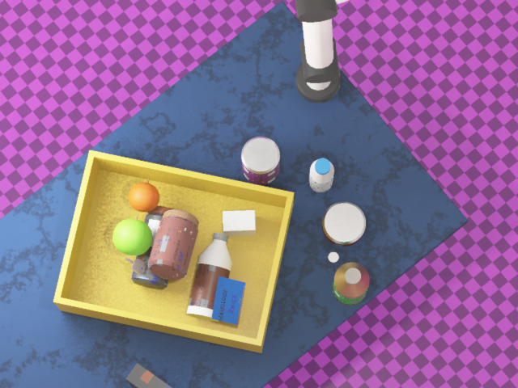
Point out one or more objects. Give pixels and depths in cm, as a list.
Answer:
- bottle (209,276): 346.8 cm

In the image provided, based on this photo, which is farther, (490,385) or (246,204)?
(490,385)

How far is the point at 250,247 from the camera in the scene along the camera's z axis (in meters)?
3.544

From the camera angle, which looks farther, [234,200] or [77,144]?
[77,144]

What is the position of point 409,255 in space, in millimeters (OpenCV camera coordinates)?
(294, 120, 3542)

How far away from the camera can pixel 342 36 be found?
4354 millimetres

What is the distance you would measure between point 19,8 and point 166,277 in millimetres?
1195

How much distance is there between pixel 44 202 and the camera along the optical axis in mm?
3569

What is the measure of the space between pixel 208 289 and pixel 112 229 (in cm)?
23.9

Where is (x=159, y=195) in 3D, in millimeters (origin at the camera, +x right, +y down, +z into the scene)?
(-192, 2, 3477)

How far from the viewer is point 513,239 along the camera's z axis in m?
4.252

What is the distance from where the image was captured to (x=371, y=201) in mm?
3564

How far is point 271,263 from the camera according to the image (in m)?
3.537

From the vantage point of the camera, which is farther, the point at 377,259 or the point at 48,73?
the point at 48,73

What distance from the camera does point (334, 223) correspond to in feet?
11.548

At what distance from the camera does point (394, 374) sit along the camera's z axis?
419.1cm

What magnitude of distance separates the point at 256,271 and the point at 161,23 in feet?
3.377

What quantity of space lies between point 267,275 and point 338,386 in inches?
28.87
